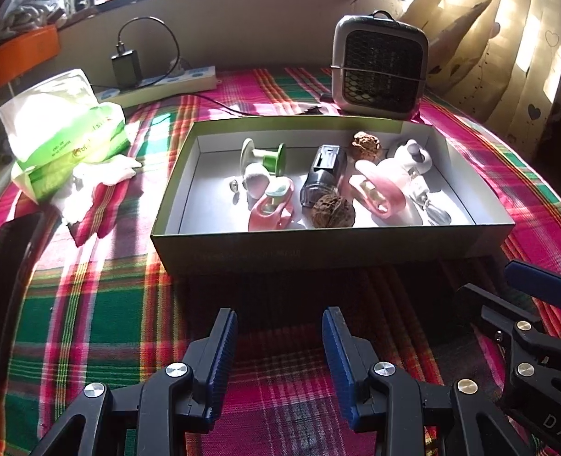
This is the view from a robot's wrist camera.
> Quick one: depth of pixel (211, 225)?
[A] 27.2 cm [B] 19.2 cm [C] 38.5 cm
[B]
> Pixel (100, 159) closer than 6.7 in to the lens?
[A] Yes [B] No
[B]
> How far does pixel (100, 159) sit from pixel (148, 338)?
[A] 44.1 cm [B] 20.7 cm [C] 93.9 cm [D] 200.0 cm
[B]
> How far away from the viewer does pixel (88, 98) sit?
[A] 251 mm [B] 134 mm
[A]
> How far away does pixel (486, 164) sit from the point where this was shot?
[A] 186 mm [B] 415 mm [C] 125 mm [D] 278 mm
[D]
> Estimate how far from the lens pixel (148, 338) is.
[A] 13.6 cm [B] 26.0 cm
[A]
